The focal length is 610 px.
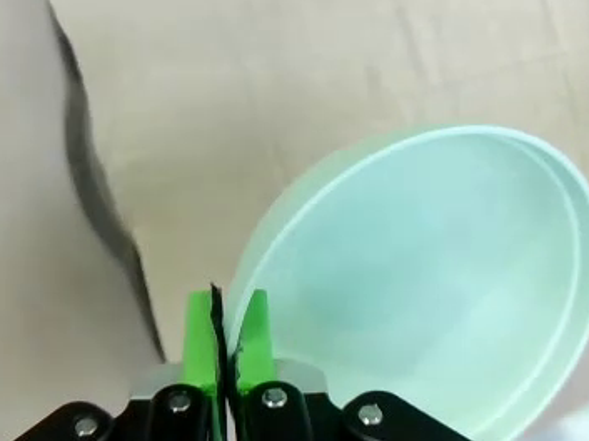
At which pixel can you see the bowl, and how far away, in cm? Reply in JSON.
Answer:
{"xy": [434, 284], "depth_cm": 17.2}

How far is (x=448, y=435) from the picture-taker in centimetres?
10.0

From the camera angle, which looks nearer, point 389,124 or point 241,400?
point 241,400

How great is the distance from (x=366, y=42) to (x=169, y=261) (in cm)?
18.2

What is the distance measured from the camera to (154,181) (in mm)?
352

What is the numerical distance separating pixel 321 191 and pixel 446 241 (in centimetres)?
5.1

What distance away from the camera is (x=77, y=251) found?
36.8 cm

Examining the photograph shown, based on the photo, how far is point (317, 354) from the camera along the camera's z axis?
0.568 feet

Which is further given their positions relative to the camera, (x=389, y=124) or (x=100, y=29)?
(x=389, y=124)

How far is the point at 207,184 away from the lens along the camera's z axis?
1.185ft

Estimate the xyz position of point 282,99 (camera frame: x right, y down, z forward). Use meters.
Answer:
(-0.007, -0.073, 0.363)

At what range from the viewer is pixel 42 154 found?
0.352 meters

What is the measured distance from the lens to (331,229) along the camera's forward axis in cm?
15.5

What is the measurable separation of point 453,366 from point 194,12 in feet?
0.832

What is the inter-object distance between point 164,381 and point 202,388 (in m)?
0.010

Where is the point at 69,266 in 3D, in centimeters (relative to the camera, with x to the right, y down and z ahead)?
(-14.3, 3.1, 36.9)

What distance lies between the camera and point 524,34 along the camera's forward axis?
383mm

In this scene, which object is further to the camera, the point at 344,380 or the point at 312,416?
the point at 344,380

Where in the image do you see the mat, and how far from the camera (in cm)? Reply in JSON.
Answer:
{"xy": [351, 34], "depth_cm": 36.3}
